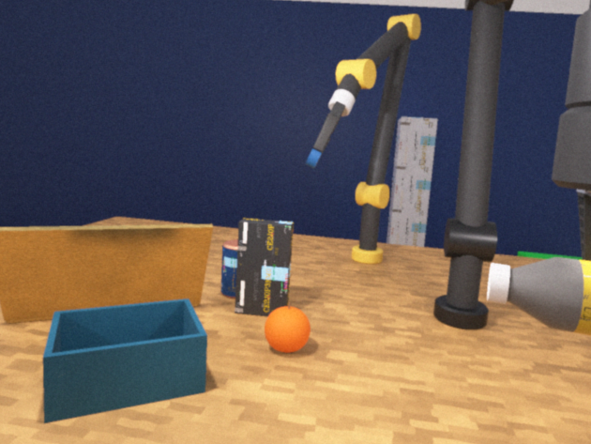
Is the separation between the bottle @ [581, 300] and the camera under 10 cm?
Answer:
No
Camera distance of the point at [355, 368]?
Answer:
About 64.9 cm
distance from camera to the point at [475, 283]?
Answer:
About 81.1 cm
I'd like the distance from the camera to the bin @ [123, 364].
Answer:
About 51.8 cm
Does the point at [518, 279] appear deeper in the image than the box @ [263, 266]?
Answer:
No
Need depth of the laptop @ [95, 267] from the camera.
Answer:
About 70.6 cm
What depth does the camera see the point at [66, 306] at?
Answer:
About 74.3 cm
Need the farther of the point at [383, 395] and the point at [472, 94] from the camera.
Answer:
The point at [472, 94]
